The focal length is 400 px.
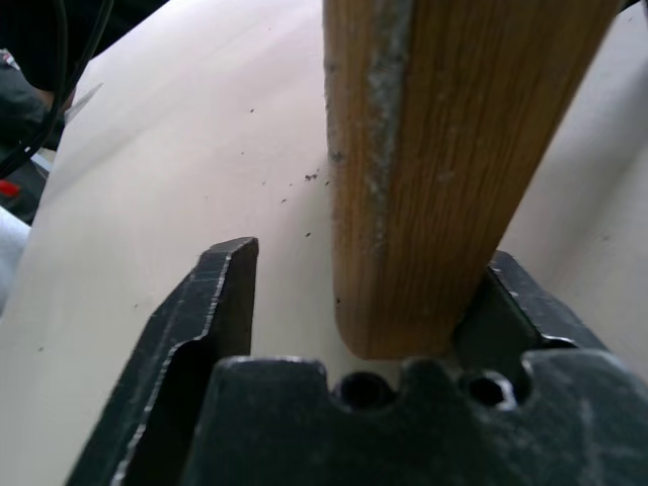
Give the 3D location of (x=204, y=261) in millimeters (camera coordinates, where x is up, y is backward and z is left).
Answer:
(-4, -81, 23)

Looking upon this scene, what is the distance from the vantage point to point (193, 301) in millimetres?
69

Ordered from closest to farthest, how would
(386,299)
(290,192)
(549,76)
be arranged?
(549,76)
(386,299)
(290,192)

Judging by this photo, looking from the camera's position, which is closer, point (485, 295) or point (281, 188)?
point (485, 295)

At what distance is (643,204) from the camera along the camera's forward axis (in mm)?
102

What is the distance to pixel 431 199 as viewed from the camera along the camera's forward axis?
0.06 meters

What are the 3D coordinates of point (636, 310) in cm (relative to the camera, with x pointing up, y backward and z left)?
(-1.5, -8.8, -7.1)

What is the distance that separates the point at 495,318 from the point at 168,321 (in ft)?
0.19

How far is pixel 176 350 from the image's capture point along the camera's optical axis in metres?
0.06

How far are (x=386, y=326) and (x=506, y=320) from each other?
25mm

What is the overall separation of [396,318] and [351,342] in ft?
0.05

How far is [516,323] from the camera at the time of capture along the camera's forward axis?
2.61 inches

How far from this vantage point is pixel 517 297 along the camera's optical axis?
6.9 cm

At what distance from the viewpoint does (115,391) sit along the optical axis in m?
0.06

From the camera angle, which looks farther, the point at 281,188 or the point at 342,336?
the point at 281,188

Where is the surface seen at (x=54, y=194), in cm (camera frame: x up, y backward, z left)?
(3.6, -29.4, 19.7)

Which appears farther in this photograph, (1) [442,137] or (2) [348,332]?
(2) [348,332]

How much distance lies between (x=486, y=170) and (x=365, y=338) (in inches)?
1.78

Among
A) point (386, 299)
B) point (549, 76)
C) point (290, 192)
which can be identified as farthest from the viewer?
point (290, 192)

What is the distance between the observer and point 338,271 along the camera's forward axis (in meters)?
0.08

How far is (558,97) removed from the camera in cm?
5.9

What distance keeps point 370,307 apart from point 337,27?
0.163 feet
